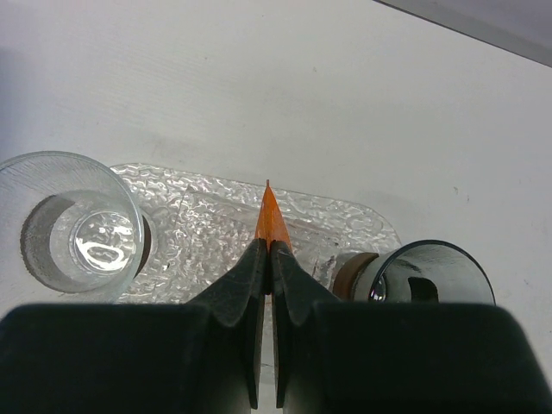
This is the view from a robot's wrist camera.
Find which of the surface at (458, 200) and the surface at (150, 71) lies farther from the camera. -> I'd go with the surface at (458, 200).
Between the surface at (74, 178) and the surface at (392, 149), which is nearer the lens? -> It's the surface at (74, 178).
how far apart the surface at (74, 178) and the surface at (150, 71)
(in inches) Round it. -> 6 inches or so.
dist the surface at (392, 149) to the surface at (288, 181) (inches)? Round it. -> Estimated: 4 inches.
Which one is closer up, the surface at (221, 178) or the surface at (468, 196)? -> The surface at (221, 178) is nearer the lens.
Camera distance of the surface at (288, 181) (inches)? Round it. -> The depth is 12 inches.
